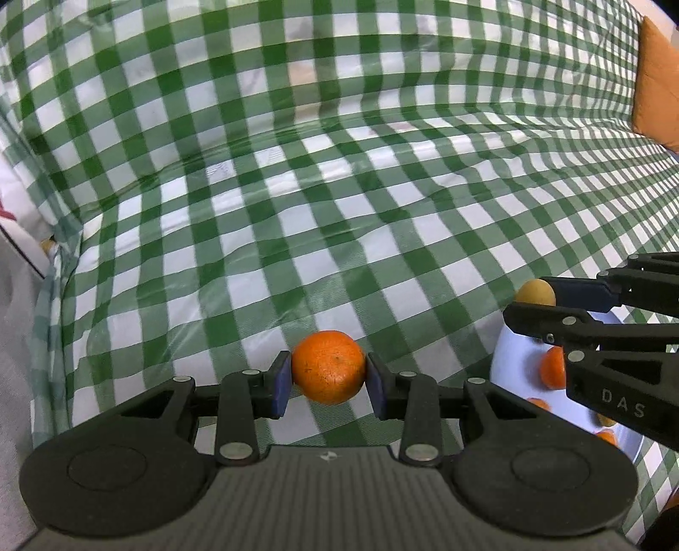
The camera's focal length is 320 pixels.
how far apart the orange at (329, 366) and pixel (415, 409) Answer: 61 millimetres.
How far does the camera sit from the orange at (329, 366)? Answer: 135 millimetres.
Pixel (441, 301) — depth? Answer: 257 millimetres.
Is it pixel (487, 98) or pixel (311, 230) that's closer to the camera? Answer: Pixel (311, 230).
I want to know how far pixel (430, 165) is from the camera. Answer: 350 millimetres.
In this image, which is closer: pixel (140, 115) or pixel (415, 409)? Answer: Pixel (415, 409).
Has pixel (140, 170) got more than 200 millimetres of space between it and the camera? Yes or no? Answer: Yes.
